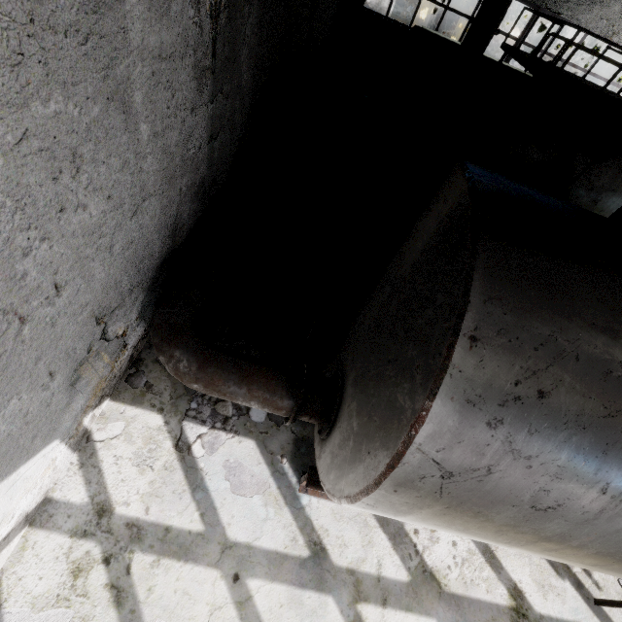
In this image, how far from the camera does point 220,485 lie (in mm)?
3865

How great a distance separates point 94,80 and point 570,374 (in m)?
3.71

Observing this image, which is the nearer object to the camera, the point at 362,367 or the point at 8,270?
the point at 8,270

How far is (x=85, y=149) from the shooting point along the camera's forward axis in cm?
232

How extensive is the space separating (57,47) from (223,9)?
2.81 meters

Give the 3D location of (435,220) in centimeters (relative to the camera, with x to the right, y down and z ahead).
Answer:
(103, -75, 257)

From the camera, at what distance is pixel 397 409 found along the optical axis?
7.16ft

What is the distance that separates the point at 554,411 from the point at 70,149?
11.9 feet

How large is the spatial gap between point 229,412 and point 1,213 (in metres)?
3.34

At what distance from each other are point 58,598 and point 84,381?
6.58 feet

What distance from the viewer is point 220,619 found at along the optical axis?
317 cm

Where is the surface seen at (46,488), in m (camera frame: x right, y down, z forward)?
(-2.80, 1.87, 3.29)

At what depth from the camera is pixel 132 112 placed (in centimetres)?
271

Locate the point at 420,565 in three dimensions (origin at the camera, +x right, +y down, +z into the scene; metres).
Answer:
(1.39, 3.23, 3.96)

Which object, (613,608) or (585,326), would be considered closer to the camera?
(585,326)

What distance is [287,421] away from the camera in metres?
3.62

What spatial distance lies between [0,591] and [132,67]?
4.81 meters

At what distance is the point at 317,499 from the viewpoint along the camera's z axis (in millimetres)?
4078

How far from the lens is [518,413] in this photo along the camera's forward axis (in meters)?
1.86

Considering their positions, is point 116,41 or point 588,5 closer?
point 116,41

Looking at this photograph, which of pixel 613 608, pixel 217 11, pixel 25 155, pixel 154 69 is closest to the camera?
pixel 25 155

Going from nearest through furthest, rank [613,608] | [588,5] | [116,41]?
1. [116,41]
2. [613,608]
3. [588,5]

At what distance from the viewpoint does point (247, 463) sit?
4102mm
